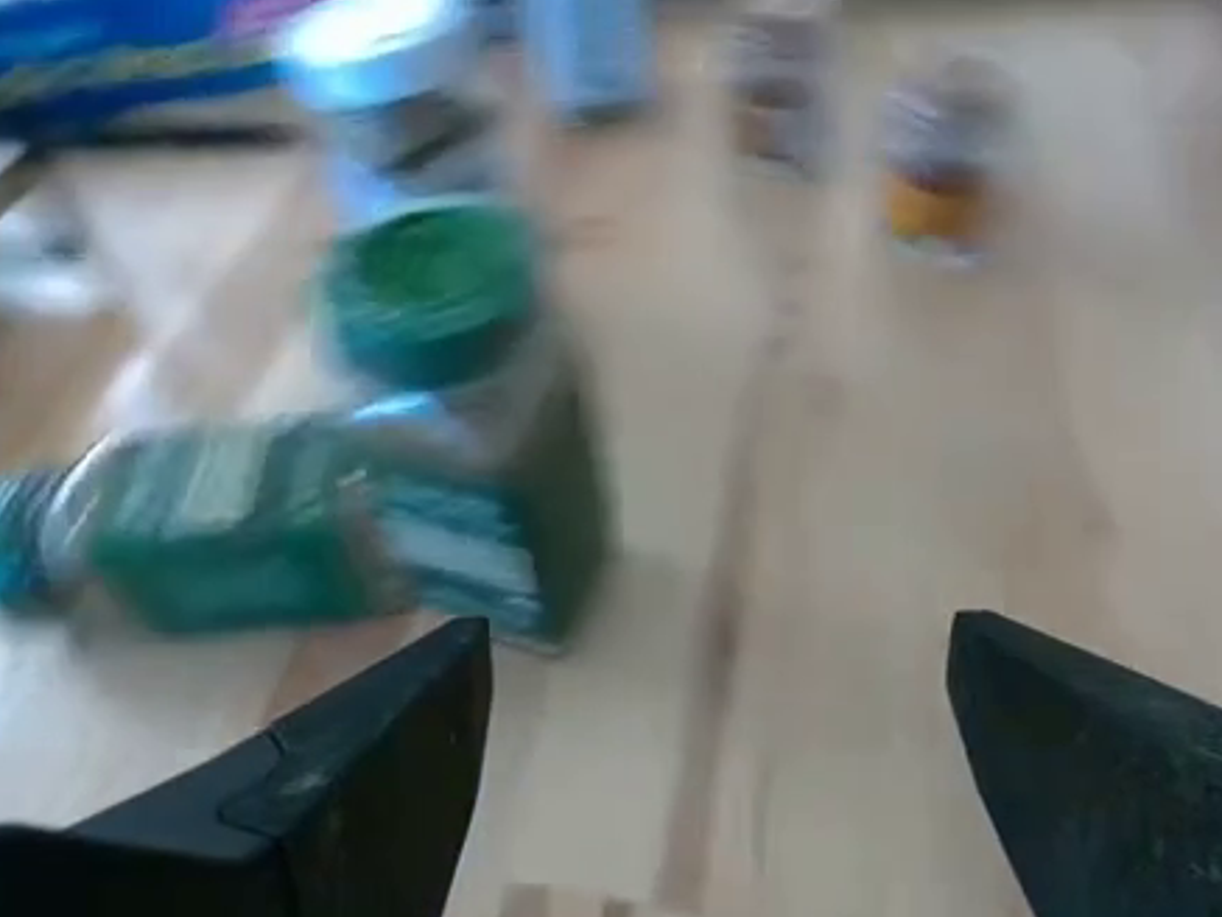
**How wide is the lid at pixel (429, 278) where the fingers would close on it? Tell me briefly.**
Measured across, the lid at pixel (429, 278) comes to 0.037 meters.

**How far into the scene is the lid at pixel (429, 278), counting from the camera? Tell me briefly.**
The distance from the camera to the lid at pixel (429, 278) is 0.164 meters.

